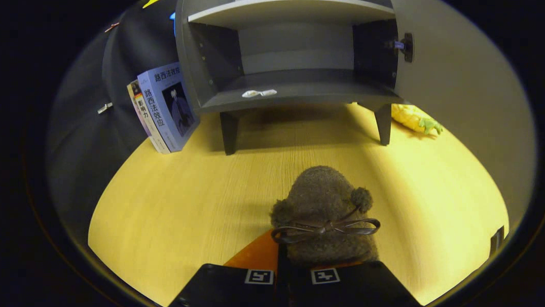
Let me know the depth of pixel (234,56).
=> Approx. 0.379 m.
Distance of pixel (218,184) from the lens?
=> Approx. 0.283 m.
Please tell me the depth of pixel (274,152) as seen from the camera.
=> Approx. 0.326 m.
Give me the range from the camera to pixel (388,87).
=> Approx. 0.217 m.
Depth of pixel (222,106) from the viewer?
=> Approx. 0.246 m.
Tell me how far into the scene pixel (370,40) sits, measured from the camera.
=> Approx. 0.229 m.
